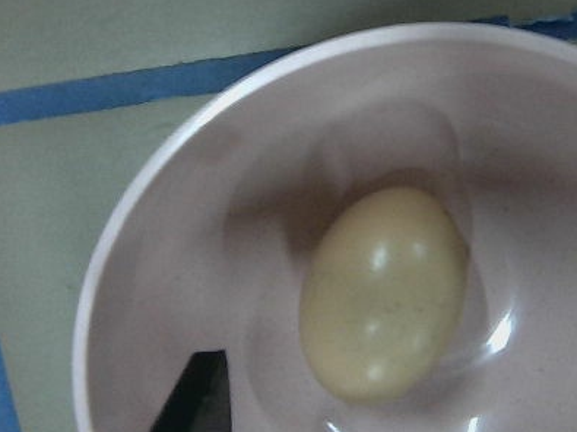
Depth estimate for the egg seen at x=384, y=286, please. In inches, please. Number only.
6.9
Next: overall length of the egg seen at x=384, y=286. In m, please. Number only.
0.059
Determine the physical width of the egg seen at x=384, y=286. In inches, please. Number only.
1.7
